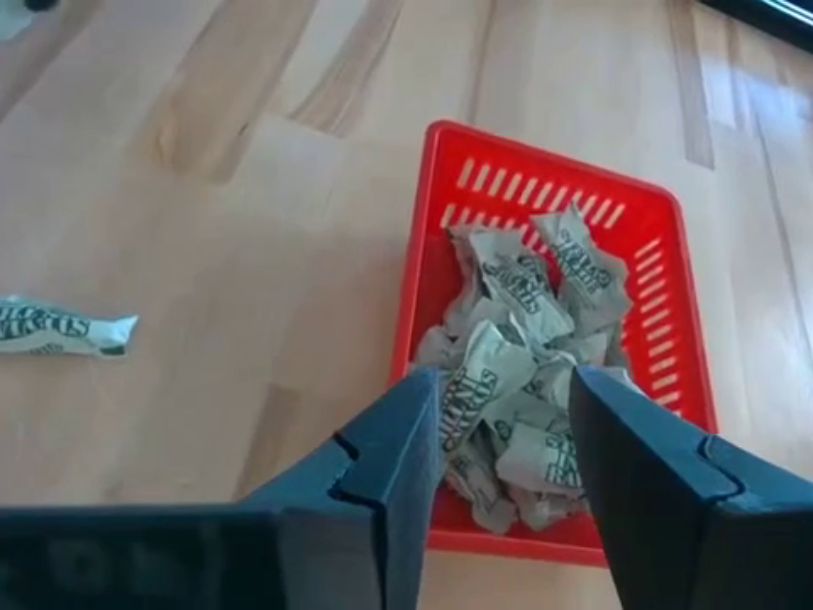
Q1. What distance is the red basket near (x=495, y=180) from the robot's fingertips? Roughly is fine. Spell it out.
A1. one hundred thirty-nine millimetres

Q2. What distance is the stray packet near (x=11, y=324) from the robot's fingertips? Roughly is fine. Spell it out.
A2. one hundred sixty-five millimetres

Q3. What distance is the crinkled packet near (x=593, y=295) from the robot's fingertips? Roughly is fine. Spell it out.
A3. one hundred twenty-seven millimetres

